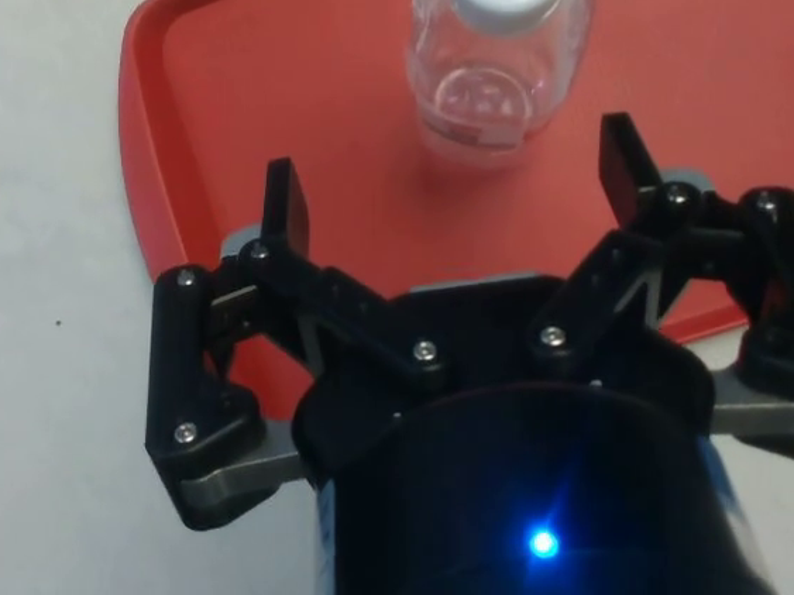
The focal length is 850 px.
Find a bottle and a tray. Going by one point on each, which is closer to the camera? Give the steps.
Bottle: pixel (498, 50), depth ≈ 25.9 cm
Tray: pixel (216, 79), depth ≈ 47.0 cm
Depths: 25.9 < 47.0
Closer to the camera: bottle
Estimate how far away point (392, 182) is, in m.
0.458
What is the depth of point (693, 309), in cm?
43.9
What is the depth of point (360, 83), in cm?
46.0
